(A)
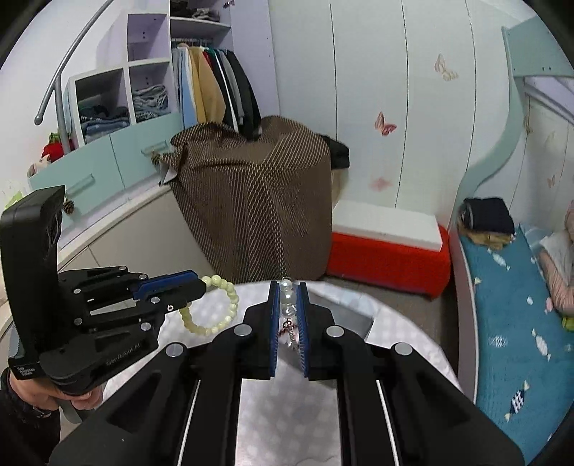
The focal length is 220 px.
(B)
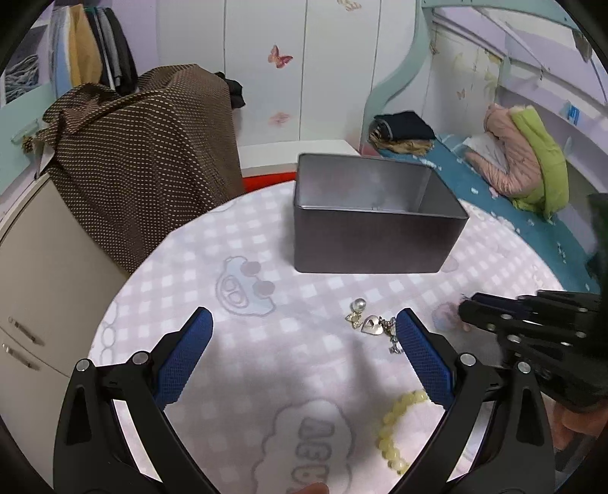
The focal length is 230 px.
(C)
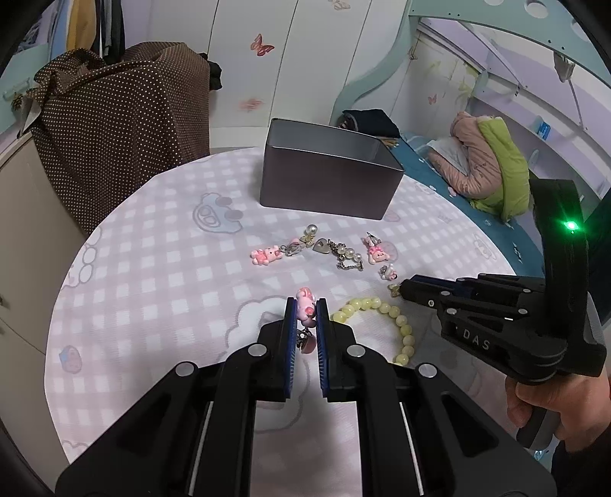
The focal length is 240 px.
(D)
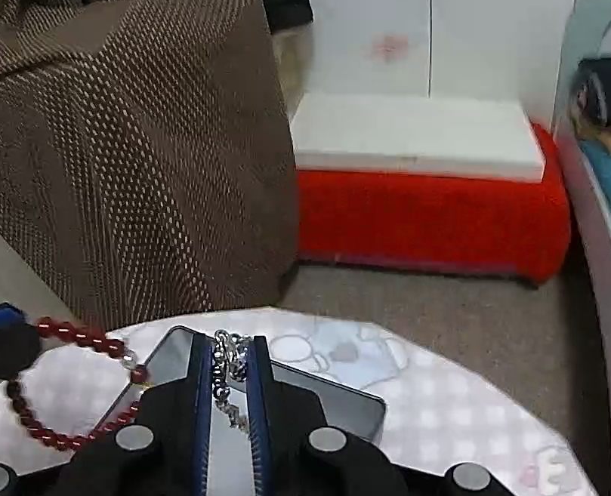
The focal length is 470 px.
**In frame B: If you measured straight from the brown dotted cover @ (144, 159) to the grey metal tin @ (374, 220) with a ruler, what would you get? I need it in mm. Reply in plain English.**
It comes to 531 millimetres.

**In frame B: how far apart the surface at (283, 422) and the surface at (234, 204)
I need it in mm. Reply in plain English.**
Around 232 millimetres.

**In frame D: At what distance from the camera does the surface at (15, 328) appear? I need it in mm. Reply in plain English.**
Somewhere near 126 millimetres.

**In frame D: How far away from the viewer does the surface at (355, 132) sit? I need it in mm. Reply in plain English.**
1128 millimetres, roughly.

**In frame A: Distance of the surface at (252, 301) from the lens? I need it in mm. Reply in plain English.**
I'd estimate 387 millimetres.

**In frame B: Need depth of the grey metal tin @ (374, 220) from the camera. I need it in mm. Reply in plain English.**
Estimated at 158 millimetres.

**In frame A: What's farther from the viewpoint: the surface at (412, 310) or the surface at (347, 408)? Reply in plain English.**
The more distant is the surface at (412, 310).

